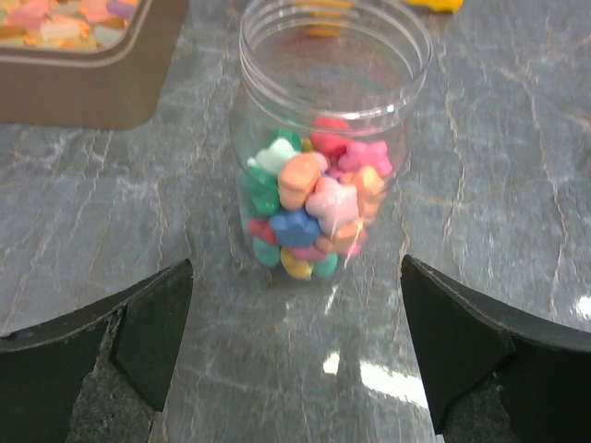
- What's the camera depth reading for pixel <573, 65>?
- 13.3 in
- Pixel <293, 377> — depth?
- 7.1 in
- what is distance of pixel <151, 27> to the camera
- 9.9 in
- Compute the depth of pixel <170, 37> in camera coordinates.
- 11.4 in
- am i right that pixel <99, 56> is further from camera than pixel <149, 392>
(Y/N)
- Y
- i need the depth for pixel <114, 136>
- 9.8 in
